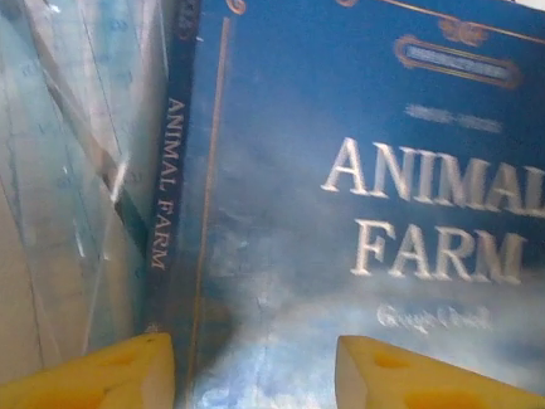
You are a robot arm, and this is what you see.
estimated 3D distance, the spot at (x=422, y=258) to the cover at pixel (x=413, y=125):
0.034 metres
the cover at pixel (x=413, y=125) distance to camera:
0.126 metres
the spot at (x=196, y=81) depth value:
0.099 metres
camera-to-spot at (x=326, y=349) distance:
0.118 metres
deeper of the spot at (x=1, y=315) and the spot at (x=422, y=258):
The spot at (x=422, y=258)
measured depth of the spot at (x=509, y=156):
0.138 metres
